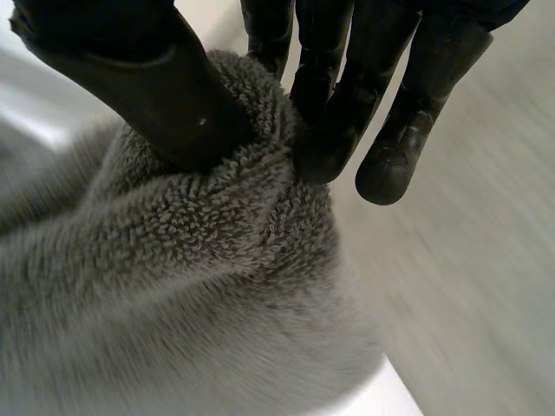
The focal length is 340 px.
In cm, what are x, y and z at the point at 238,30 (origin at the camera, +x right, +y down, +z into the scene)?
(-9.2, -45.3, 88.2)

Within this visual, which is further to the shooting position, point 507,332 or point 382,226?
point 382,226

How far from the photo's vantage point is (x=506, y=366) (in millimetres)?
496

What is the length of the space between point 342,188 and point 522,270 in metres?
0.318

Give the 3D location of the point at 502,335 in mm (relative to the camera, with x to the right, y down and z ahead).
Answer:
(340, 195, 504)

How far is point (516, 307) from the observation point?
50.0 centimetres

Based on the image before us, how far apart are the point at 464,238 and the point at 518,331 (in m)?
0.150

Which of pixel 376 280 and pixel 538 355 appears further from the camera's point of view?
pixel 376 280

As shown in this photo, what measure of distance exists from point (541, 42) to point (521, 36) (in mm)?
31

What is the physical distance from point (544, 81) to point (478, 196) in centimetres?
20.0

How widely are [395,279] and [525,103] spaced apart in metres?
0.348

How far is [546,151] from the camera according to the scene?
508 mm

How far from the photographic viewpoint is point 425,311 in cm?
56.4

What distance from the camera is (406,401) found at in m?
0.532

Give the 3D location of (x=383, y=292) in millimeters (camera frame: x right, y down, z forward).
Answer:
(194, 155, 604)

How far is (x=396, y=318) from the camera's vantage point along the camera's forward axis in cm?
58.7

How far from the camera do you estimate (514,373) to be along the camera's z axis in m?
0.490

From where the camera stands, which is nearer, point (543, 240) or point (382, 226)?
point (543, 240)

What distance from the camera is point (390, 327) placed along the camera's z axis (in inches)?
23.20

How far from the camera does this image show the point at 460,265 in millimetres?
547

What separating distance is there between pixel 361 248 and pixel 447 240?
0.148 m
